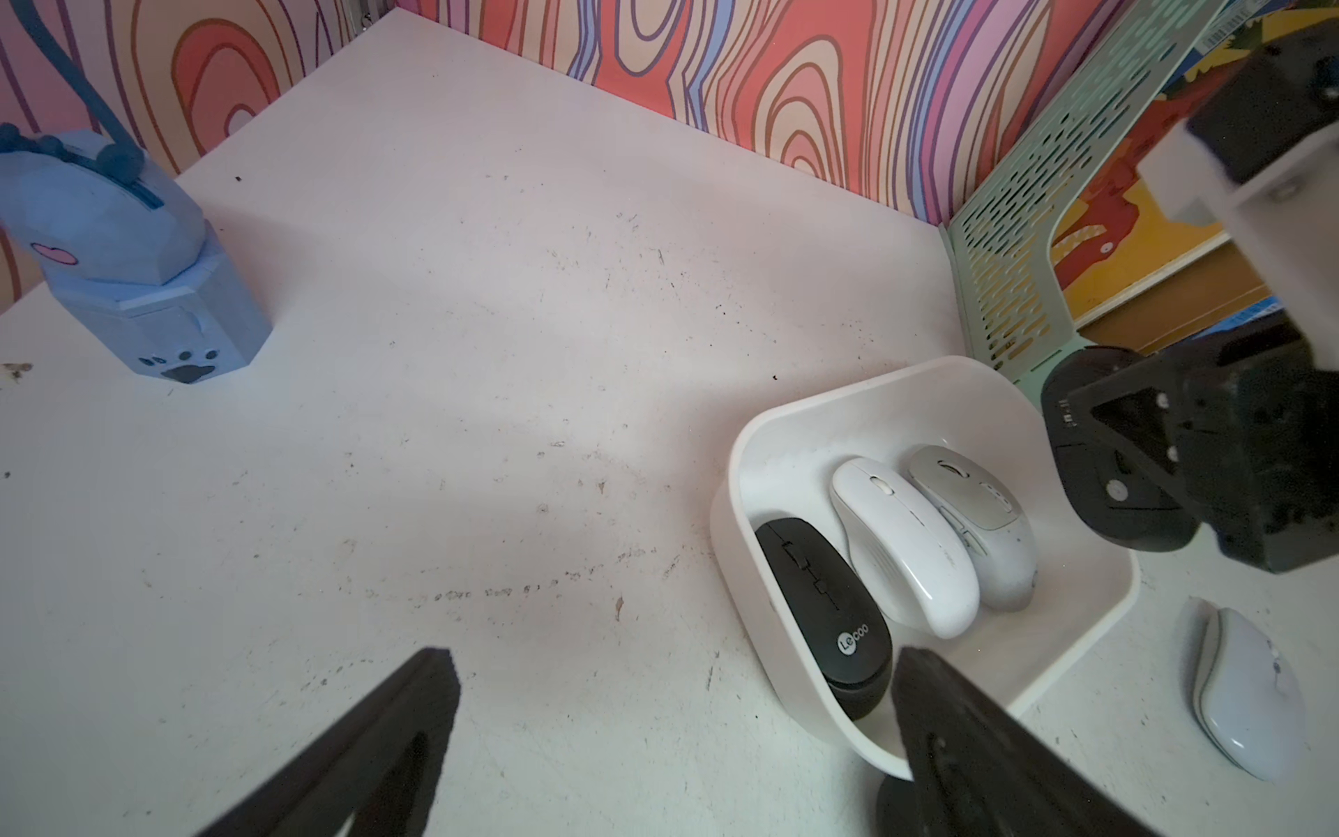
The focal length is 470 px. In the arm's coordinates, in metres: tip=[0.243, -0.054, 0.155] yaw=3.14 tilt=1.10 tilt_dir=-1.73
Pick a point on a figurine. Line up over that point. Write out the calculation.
Figurine: at (145, 291)
Going straight down, the gripper lands at: (578, 722)
Offset right in the image ≈ -0.203 m
Offset up in the image ≈ 0.140 m
Image right, in the arm's axes = (cos(yaw), sin(yaw)) = (cos(3.14), sin(3.14)) = (-1.000, 0.002)
Image up, in the arm's axes = (-sin(yaw), cos(yaw)) = (-0.002, -1.000)
Move = offset right × image right + offset up × image up = -0.203 × (-1.000, 0.002) + 0.140 × (-0.002, -1.000) = (0.203, -0.140) m
Target = tip + move = (0.243, -0.054) + (0.203, -0.140) = (0.446, -0.194) m
Distance to move = √(0.203² + (-0.140)²) = 0.247 m
Lined up to begin with (within 0.02 m)? 0.247 ≥ 0.02, so no
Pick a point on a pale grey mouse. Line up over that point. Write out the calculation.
Pale grey mouse: at (964, 499)
Going straight down, the gripper lands at: (578, 722)
Offset right in the image ≈ 0.228 m
Offset up in the image ≈ 0.114 m
Image right, in the arm's axes = (cos(yaw), sin(yaw)) = (cos(3.14), sin(3.14)) = (-1.000, 0.002)
Image up, in the arm's axes = (-sin(yaw), cos(yaw)) = (-0.002, -1.000)
Move = offset right × image right + offset up × image up = 0.228 × (-1.000, 0.002) + 0.114 × (-0.002, -1.000) = (-0.228, -0.114) m
Target = tip + move = (0.243, -0.054) + (-0.228, -0.114) = (0.015, -0.168) m
Distance to move = √((-0.228)² + (-0.114)²) = 0.255 m
Lined up to begin with (within 0.02 m)? 0.255 ≥ 0.02, so no
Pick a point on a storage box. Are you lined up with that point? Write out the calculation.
Storage box: at (856, 405)
Going straight down, the gripper lands at: (578, 722)
Offset right in the image ≈ 0.152 m
Offset up in the image ≈ 0.159 m
Image right, in the arm's axes = (cos(yaw), sin(yaw)) = (cos(3.14), sin(3.14)) = (-1.000, 0.002)
Image up, in the arm's axes = (-sin(yaw), cos(yaw)) = (-0.002, -1.000)
Move = offset right × image right + offset up × image up = 0.152 × (-1.000, 0.002) + 0.159 × (-0.002, -1.000) = (-0.152, -0.159) m
Target = tip + move = (0.243, -0.054) + (-0.152, -0.159) = (0.091, -0.213) m
Distance to move = √((-0.152)² + (-0.159)²) = 0.220 m
Lined up (within 0.02 m)? 0.220 ≥ 0.02, so no
